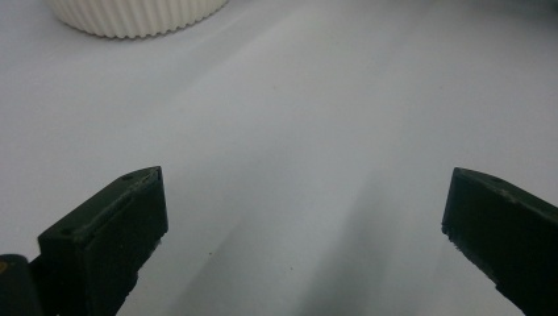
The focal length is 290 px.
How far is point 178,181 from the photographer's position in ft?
0.465

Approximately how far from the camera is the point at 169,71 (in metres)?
0.187

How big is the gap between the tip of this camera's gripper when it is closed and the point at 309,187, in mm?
34

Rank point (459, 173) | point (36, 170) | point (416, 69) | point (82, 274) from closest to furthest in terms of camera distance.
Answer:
1. point (82, 274)
2. point (459, 173)
3. point (36, 170)
4. point (416, 69)

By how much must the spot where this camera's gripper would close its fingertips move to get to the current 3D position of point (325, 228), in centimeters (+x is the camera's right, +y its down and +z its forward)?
(1.2, 2.5, 2.1)

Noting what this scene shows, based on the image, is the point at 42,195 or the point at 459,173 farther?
the point at 42,195

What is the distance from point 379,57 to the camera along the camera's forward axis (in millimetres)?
217

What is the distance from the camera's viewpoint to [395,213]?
0.142 metres

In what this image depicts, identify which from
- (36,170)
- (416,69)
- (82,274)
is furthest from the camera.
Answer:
(416,69)

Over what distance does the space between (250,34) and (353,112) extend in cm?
10.3

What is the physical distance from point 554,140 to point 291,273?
19.1 cm

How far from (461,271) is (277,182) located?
94mm

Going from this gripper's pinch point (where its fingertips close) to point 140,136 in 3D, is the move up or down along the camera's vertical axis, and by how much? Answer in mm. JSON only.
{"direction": "up", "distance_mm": 19}

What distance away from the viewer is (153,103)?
170 mm

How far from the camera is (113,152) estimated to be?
0.148 m

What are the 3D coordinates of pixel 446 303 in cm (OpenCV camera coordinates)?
(7.1, 6.1, 11.9)

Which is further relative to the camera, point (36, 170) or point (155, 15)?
point (155, 15)

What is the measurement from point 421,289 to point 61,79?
0.748 feet

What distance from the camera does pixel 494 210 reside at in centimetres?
7.3

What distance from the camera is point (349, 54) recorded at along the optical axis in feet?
0.705

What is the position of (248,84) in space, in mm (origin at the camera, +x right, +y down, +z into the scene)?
(-20, -48, 186)

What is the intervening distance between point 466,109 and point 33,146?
25.8cm

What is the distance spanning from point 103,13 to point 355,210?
194 millimetres

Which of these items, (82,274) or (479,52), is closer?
(82,274)

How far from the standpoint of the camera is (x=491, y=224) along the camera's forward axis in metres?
0.074

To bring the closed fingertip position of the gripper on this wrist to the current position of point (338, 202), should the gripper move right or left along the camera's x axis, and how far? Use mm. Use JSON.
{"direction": "right", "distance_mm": 20}

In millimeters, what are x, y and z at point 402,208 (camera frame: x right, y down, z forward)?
(62, 25, 144)
